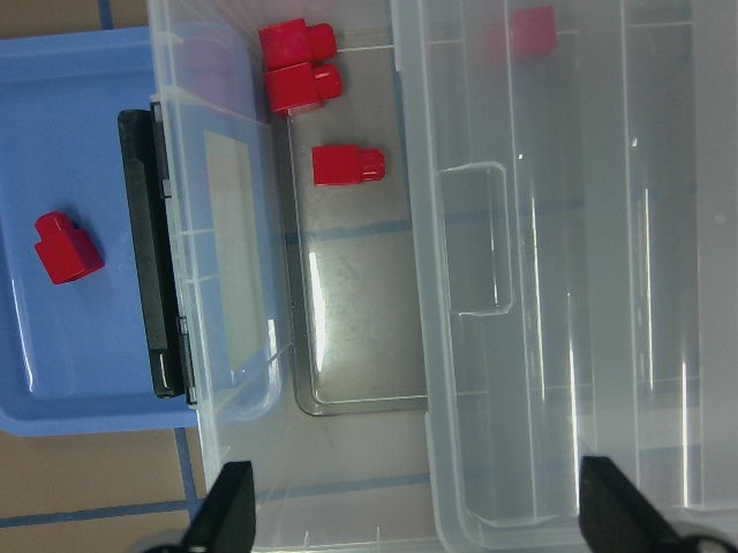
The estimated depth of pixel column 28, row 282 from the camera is 18.7 inches.
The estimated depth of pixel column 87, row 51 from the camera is 16.9 inches.
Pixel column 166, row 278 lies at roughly 12.8 inches from the camera.
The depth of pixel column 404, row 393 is 19.0 inches.
